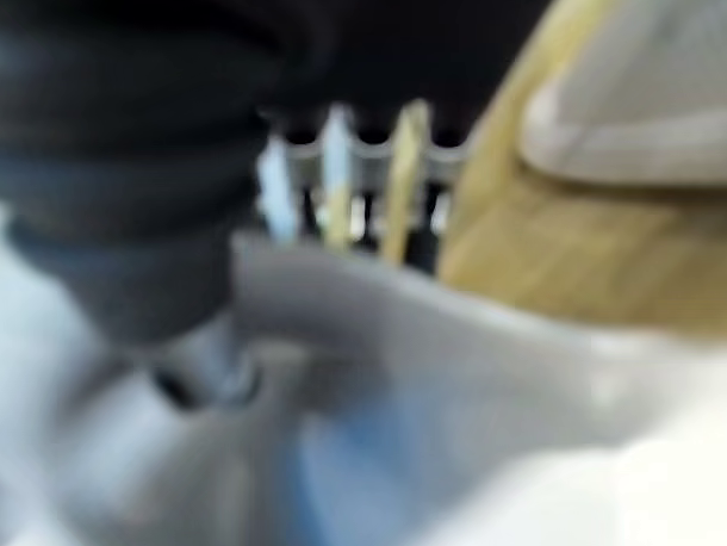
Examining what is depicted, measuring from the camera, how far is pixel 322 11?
5.5 centimetres

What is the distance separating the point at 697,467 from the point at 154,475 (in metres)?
0.18

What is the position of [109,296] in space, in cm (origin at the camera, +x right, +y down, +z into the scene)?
(-4.9, 0.4, 7.0)

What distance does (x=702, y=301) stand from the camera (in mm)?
159

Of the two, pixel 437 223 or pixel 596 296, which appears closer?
pixel 437 223

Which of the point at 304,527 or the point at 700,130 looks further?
the point at 700,130

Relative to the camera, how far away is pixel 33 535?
108 mm

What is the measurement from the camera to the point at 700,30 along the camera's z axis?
0.18 meters

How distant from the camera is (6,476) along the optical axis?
0.11 metres

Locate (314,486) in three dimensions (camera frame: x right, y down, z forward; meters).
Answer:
(-0.019, 0.082, 0.139)

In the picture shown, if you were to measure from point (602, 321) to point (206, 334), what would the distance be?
0.565 feet

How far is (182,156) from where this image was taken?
5.7 centimetres

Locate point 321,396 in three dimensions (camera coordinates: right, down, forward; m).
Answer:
(-0.018, 0.054, 0.160)

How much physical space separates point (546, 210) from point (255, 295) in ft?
0.56

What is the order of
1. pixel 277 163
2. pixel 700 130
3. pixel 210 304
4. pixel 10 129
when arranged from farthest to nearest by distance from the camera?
1. pixel 700 130
2. pixel 277 163
3. pixel 210 304
4. pixel 10 129

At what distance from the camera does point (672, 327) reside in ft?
0.53

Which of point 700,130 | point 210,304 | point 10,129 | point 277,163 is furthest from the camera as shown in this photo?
point 700,130

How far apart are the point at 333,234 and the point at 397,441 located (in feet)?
0.28

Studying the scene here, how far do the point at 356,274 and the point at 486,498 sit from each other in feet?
0.29

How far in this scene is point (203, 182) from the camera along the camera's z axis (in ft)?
0.20

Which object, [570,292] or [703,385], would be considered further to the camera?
[570,292]

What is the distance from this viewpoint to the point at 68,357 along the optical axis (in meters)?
0.10

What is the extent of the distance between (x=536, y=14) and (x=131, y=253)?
79 millimetres
